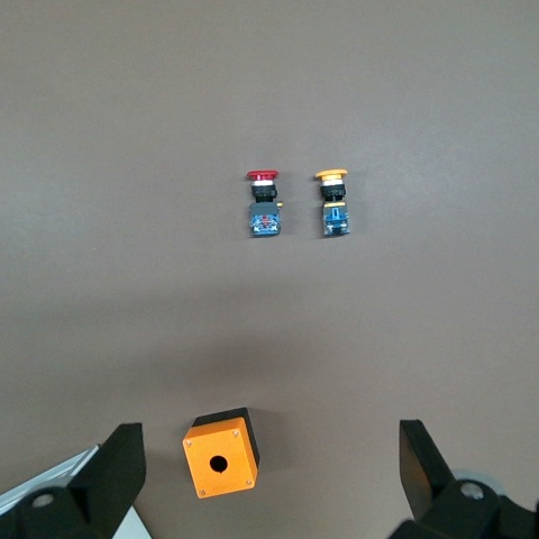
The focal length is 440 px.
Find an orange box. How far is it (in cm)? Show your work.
Position in the image: (219, 444)
Edges: (213, 415), (230, 492)
Size in pixels = √((230 − 213)² + (492 − 415)²) = 79 px
Physical size ≈ 9.5 cm
Distance = focal length × physical size / size in pixels = 440 × 9.5 / 79 = 52.9 cm
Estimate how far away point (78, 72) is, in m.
0.533
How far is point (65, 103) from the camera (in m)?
0.538
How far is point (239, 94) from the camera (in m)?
0.532
